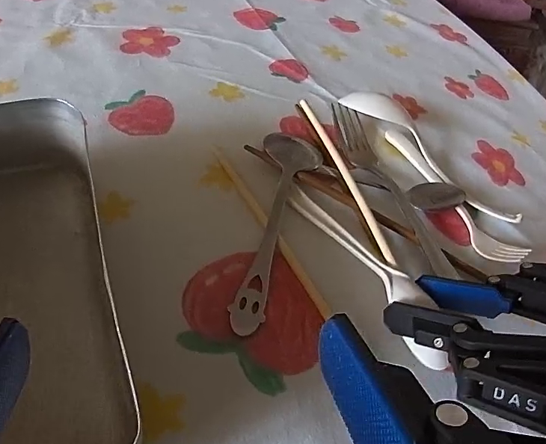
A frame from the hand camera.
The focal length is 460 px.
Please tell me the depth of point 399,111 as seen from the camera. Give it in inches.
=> Maybe 13.4 in.
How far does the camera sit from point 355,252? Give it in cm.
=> Its depth is about 28.2 cm.
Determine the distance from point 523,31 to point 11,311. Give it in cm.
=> Just about 139.0 cm.
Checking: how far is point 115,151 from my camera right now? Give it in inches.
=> Roughly 11.6 in from the viewpoint.
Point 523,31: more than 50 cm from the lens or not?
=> Yes
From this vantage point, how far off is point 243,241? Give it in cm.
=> Looks like 27.1 cm.
